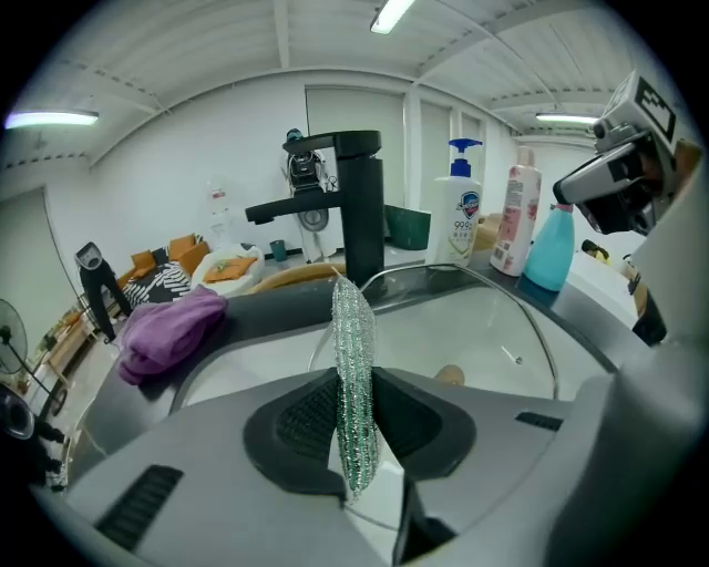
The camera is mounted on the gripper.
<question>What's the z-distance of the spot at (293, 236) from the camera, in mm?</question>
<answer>2442 mm</answer>
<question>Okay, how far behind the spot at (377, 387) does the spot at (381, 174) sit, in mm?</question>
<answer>62 mm</answer>
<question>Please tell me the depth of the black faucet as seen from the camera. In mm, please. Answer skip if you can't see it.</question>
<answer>163 mm</answer>
